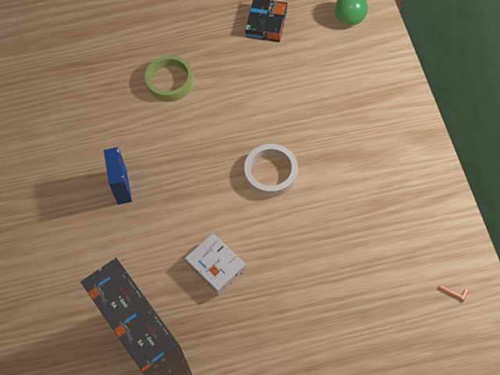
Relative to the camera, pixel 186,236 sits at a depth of one hundred thirty-seven centimetres.
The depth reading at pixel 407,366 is one hundred twenty-five centimetres.
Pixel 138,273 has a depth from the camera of one hundred thirty-four centimetres.
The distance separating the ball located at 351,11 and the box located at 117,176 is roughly fifty-seven centimetres.
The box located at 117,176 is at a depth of one hundred thirty-three centimetres.
